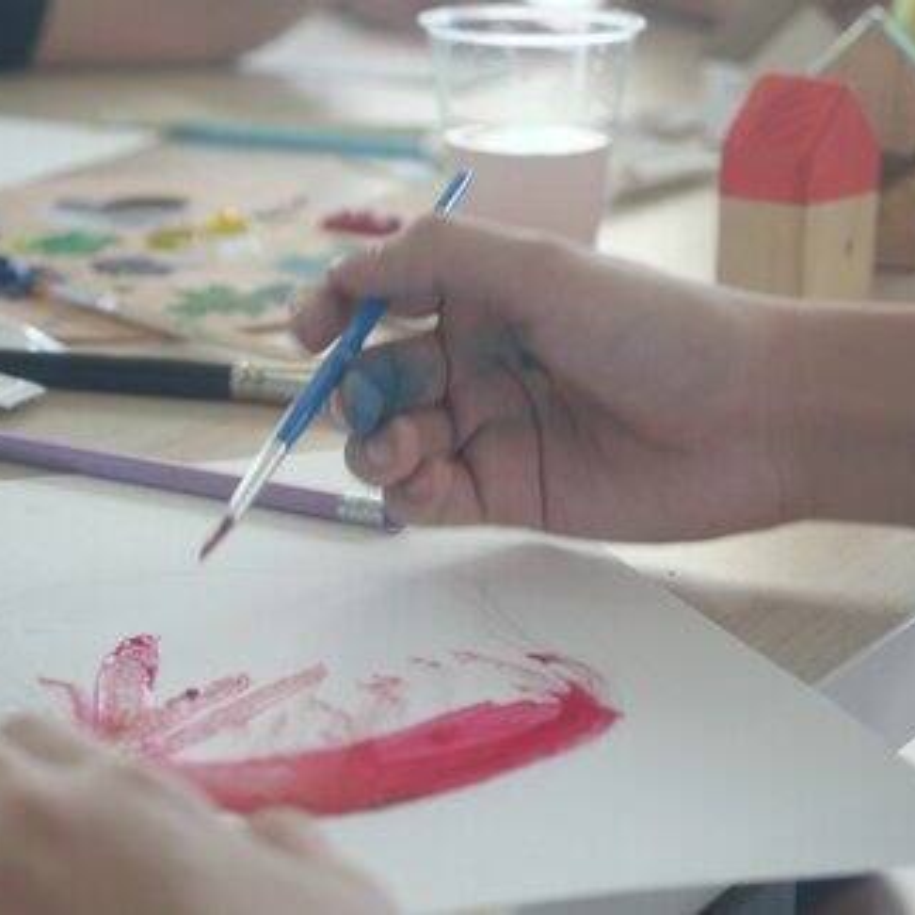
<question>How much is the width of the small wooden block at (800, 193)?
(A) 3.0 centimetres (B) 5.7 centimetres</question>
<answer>B</answer>
